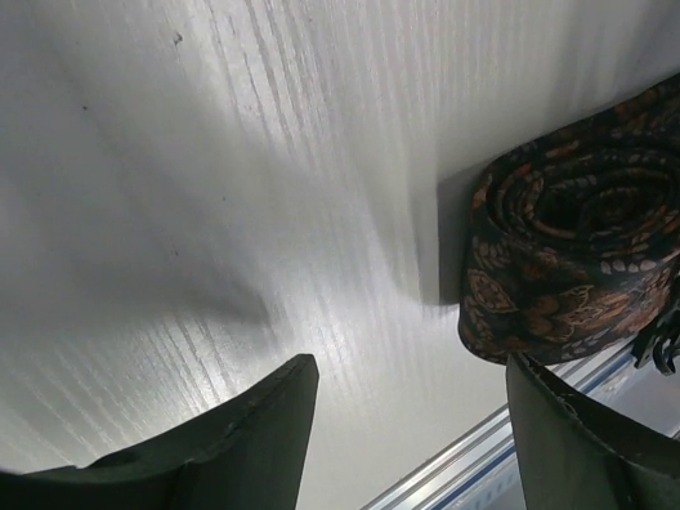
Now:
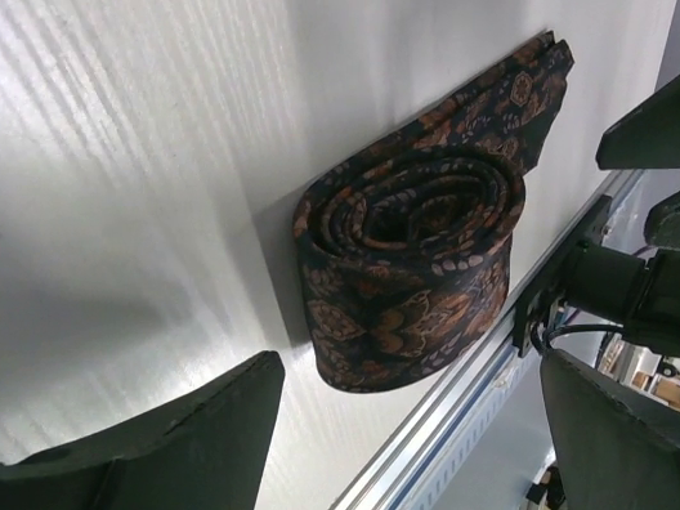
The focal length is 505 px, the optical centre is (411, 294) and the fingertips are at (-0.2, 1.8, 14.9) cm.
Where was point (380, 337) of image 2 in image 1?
[530, 317]
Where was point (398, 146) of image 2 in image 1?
[588, 131]
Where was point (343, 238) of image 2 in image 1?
[514, 217]
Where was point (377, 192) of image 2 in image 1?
[557, 173]
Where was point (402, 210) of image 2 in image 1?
[578, 196]
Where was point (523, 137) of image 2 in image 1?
out of view
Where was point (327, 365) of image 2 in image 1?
[471, 331]
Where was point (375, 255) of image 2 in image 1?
[543, 241]
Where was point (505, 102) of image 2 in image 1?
out of view
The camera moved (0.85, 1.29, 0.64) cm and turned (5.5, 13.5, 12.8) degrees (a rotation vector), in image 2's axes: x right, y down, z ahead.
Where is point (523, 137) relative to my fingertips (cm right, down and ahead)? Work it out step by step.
Match in image 1: out of view, so can't triangulate
Estimated depth ≈ 27.5 cm
Right of the camera = (x - centre x) × depth / focal length = (523 - 411) × 27.5 / 505 = 6.1 cm
Down from the camera = (y - centre y) × depth / focal length = (137 - 294) × 27.5 / 505 = -8.5 cm
From the fingertips = (right, down, depth) - fingertips = (6.1, -8.5, 27.5) - (-0.2, 1.8, 14.9) = (6.3, -10.3, 12.6) cm
Is that point where the fingertips would close? no
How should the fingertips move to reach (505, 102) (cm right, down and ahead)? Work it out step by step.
Match in image 1: out of view, so can't triangulate
Estimated depth ≈ 24.0 cm
Right of the camera = (x - centre x) × depth / focal length = (505 - 411) × 24.0 / 505 = 4.5 cm
Down from the camera = (y - centre y) × depth / focal length = (102 - 294) × 24.0 / 505 = -9.1 cm
From the fingertips = (right, down, depth) - fingertips = (4.5, -9.1, 24.0) - (-0.2, 1.8, 14.9) = (4.7, -10.9, 9.1) cm
Is that point where the fingertips would close? no
